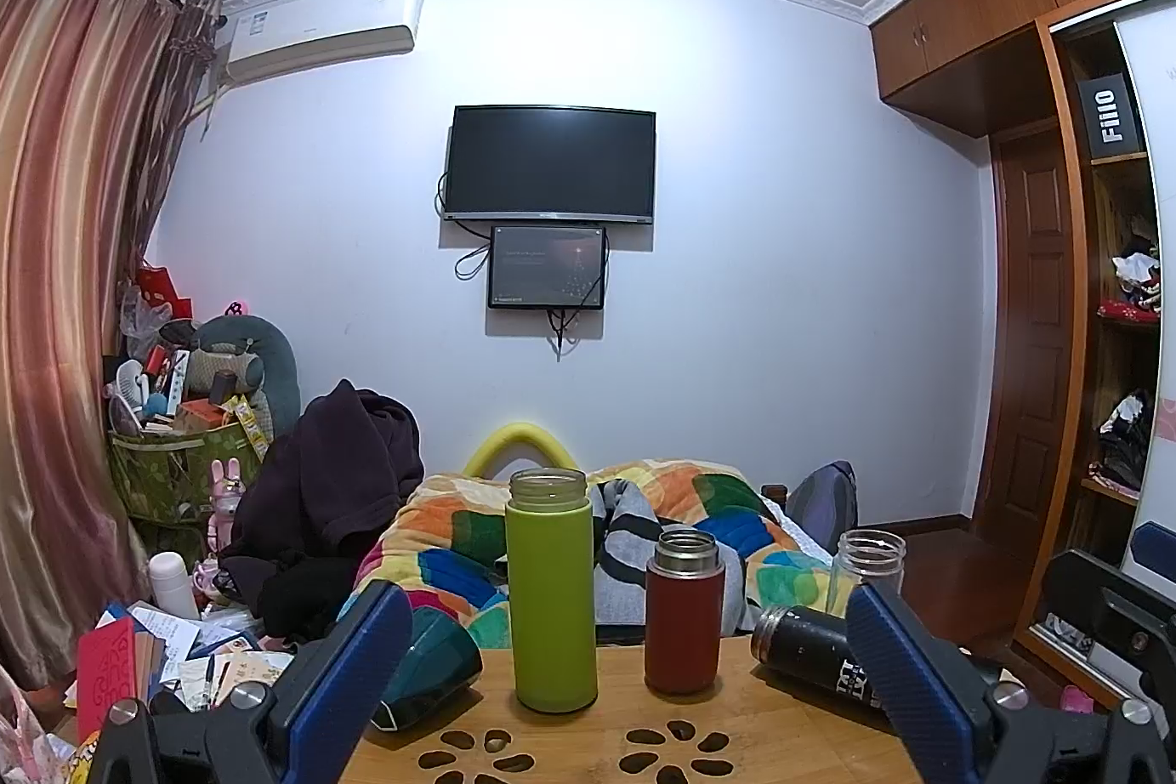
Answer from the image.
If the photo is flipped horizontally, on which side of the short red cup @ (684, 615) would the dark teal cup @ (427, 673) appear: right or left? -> right
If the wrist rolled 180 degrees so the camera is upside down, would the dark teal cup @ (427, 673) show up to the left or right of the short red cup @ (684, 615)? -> right
